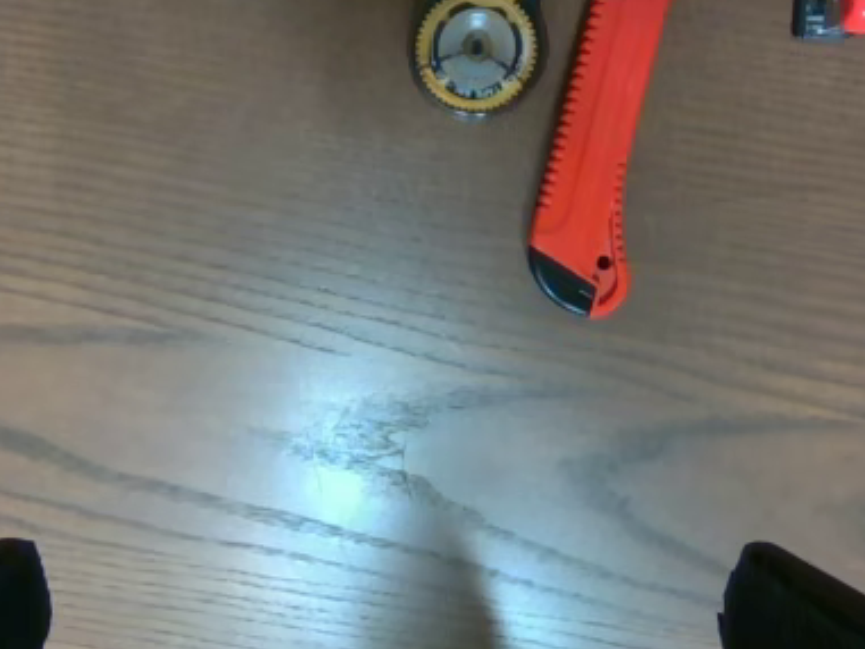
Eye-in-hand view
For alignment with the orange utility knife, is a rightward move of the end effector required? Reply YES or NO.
YES
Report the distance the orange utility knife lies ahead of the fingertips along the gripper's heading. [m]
Approx. 0.171 meters
